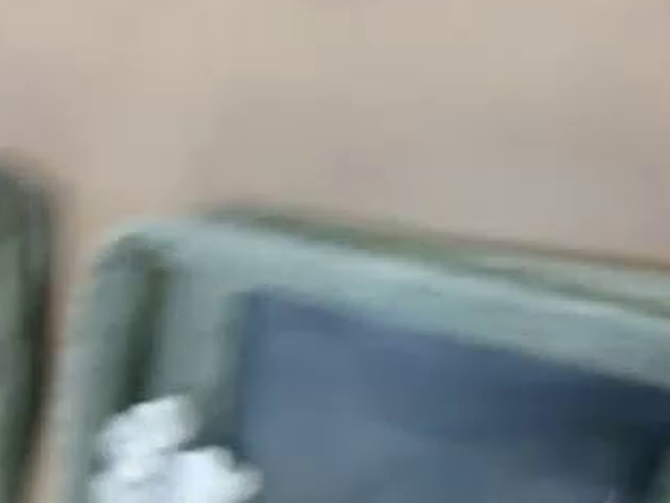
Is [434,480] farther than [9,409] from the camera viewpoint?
No

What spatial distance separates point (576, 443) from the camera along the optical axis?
0.30 meters

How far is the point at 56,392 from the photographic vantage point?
40.3 centimetres

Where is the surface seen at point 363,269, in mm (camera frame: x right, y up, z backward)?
(10, -6, -272)

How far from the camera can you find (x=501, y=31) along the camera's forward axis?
31.3 cm

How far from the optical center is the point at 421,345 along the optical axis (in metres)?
0.32

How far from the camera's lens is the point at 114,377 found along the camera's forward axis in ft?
1.07

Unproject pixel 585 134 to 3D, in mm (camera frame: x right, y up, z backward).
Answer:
(100, 48, -304)

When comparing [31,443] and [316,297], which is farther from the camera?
[31,443]

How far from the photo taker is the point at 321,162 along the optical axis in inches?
13.58

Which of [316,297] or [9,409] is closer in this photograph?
[316,297]

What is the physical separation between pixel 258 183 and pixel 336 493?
0.14 meters

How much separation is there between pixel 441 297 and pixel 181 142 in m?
0.16

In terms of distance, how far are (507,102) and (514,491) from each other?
16.2cm

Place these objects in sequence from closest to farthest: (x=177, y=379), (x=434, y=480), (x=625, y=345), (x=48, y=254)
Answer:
(x=625, y=345), (x=434, y=480), (x=177, y=379), (x=48, y=254)

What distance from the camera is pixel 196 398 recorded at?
14.17 inches

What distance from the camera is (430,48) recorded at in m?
0.32

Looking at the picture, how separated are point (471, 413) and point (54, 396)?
226 mm

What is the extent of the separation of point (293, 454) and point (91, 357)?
102 millimetres

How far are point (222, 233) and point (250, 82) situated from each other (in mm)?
96

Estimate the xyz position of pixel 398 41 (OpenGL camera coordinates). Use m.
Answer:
(0.027, 0.090, -0.329)

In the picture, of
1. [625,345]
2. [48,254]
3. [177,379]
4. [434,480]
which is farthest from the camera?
[48,254]

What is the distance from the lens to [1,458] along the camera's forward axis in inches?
15.31
